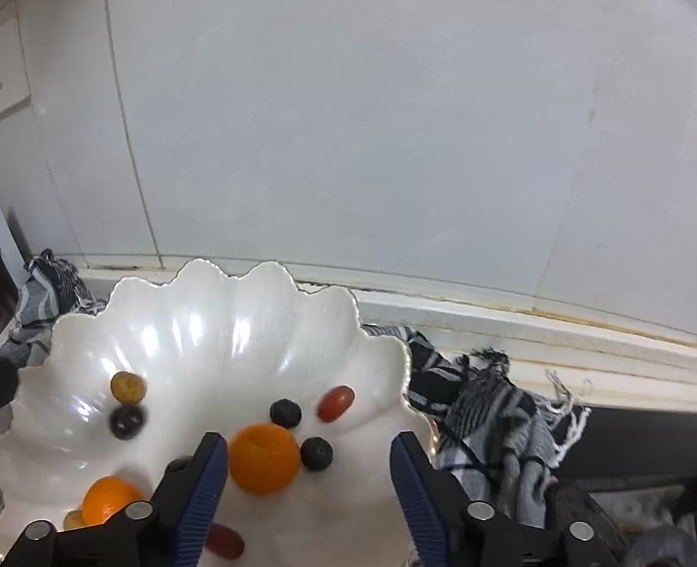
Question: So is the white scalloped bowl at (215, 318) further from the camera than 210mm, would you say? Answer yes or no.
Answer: yes

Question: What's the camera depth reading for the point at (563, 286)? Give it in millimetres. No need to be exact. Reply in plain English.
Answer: I'd estimate 274mm.

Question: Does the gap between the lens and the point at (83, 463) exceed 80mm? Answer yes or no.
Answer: yes

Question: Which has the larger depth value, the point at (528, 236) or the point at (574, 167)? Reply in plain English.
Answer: It would be the point at (528, 236).

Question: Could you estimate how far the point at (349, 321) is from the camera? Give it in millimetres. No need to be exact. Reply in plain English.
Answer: About 251mm from the camera.

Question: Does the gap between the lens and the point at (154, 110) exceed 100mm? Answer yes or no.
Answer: yes

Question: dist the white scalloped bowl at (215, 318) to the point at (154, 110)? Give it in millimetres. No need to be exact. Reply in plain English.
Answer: About 171mm.

